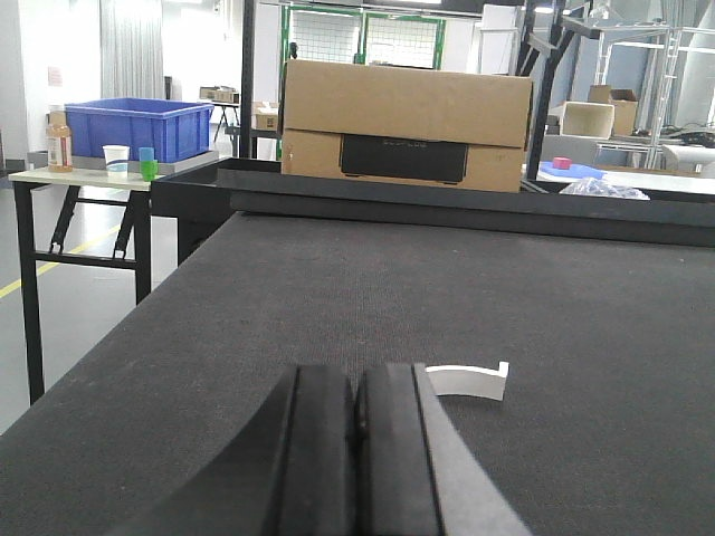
Q1. Estimate the distance from the camera to the blue bin at (140, 127). In centimetres, please. Roughly is fine. Don't guess: give can't see it if it isn't shown.
A1. 153

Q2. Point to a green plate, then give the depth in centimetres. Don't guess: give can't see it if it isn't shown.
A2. can't see it

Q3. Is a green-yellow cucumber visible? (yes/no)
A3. No

Q4. Quick one: the point at (397, 296) nearer the lens than the point at (479, 370)? (yes/no)
A4. No

Q5. what is distance of the point at (366, 75) to the camera
In centimetres, please. Roughly is fine.
A5. 100

